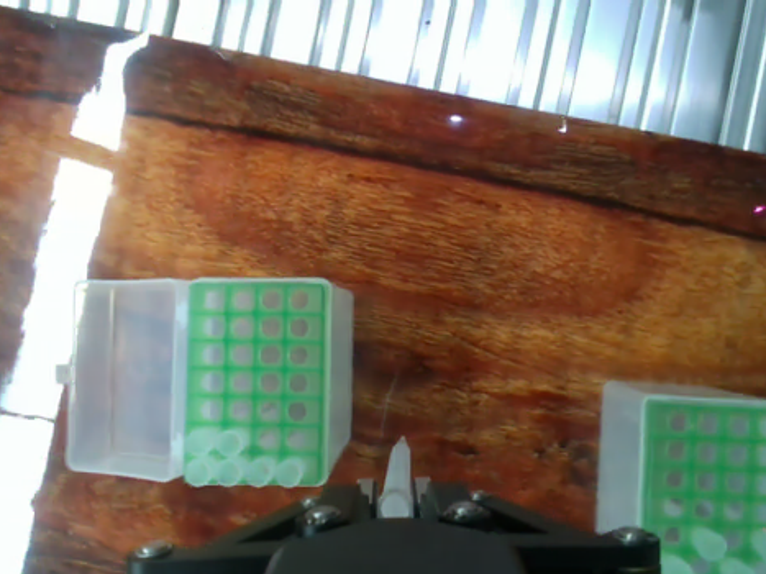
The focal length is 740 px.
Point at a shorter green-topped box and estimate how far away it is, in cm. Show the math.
Location: (210, 376)
Opposite edges: (208, 484), (212, 279)
Size in the image = √((212 - 208)² + (484 - 279)²) = 205 px
True size ≈ 12.2 cm
Depth = focal length × true size / size in the image = 740 × 12.2 / 205 = 44.0 cm
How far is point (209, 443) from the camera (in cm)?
44.0
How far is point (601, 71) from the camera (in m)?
0.581
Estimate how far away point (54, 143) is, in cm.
59.5
